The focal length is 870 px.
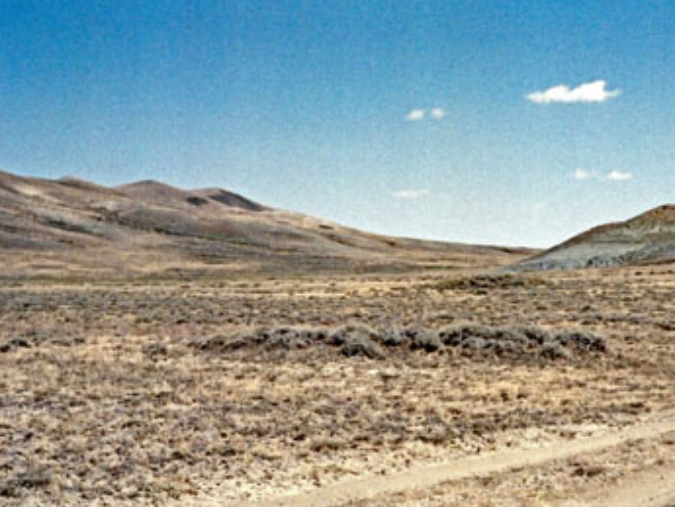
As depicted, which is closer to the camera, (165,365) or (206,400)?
(206,400)

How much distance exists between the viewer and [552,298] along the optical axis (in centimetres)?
5613

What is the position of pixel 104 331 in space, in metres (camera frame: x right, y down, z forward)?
(-9.23, 3.25, 36.95)

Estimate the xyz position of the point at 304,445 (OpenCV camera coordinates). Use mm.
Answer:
(-561, 3447, 15638)

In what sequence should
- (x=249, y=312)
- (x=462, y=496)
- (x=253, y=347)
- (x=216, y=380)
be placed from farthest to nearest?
(x=249, y=312) → (x=253, y=347) → (x=216, y=380) → (x=462, y=496)

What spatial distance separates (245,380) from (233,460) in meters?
8.69

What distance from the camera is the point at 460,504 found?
11973 millimetres

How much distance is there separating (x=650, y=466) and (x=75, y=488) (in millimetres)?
8857

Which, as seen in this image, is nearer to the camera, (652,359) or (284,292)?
(652,359)

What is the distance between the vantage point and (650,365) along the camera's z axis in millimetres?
25299

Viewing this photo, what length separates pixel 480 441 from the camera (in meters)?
15.9

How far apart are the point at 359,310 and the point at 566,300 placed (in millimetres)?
14415

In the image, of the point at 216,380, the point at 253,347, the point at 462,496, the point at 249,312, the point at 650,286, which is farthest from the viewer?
the point at 650,286

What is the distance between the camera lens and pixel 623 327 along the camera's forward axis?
3608cm

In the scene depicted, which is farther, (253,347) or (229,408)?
(253,347)

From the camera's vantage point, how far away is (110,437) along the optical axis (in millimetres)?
16369

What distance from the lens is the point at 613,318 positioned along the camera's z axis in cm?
4060

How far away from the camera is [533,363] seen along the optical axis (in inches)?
1013

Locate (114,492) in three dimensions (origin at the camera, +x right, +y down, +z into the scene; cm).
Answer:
(-314, 345, 1294)

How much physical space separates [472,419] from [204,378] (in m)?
8.71

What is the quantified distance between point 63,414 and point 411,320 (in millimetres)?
23752

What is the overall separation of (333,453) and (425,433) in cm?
218

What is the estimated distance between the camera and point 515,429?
55.2 feet
